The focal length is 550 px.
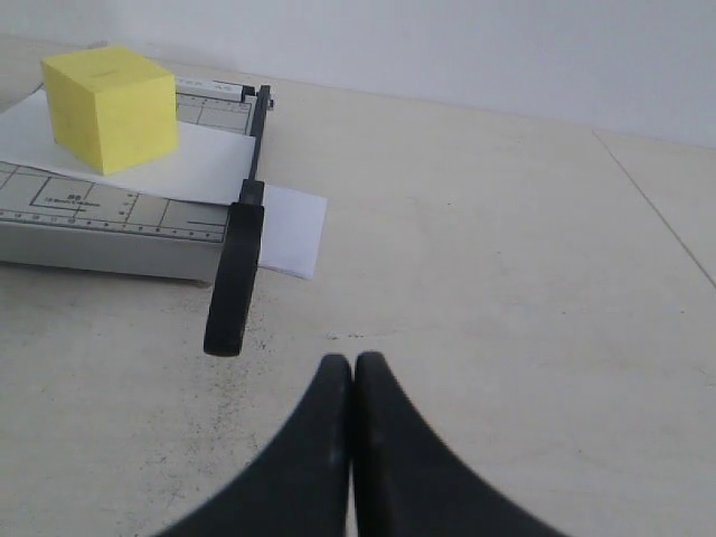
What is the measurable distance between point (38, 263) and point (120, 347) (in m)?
0.084

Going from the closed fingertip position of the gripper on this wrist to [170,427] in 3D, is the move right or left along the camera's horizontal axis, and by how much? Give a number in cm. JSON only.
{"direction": "left", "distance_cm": 9.5}

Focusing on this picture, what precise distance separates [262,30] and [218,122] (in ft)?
0.666

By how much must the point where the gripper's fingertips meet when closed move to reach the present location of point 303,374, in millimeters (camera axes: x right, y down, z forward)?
(-31, 44, 205)

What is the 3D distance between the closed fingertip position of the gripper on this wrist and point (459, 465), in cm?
4.6

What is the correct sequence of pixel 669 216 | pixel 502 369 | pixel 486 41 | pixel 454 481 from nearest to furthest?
pixel 454 481, pixel 502 369, pixel 669 216, pixel 486 41

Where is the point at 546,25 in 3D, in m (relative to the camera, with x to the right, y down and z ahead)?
(0.214, -0.248, 0.625)

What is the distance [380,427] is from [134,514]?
21.4cm

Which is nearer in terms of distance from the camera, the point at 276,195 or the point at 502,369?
the point at 502,369

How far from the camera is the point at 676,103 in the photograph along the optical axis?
0.694 metres

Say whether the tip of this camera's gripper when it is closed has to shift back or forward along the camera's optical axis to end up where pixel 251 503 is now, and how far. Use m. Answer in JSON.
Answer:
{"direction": "back", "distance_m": 0.055}

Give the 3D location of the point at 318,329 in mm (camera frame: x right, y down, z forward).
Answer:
(-25, 54, 355)

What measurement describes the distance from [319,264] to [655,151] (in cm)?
50.5

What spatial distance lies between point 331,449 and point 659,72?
0.730m

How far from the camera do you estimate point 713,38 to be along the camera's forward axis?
2.103 feet

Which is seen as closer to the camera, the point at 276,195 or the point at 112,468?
the point at 112,468

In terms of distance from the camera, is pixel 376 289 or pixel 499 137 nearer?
pixel 376 289

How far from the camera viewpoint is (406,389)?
0.330 meters

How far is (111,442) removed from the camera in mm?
272

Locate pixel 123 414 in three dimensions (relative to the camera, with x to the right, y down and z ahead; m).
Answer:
(-0.120, 0.087, 0.285)

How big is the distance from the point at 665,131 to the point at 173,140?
0.621 meters

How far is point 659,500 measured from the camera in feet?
0.986

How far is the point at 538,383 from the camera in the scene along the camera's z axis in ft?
1.154

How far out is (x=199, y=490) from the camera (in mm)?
262

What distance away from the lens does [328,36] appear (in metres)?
0.627

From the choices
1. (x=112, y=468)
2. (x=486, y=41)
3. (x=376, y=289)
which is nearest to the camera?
(x=112, y=468)

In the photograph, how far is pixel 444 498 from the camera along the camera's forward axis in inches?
2.63
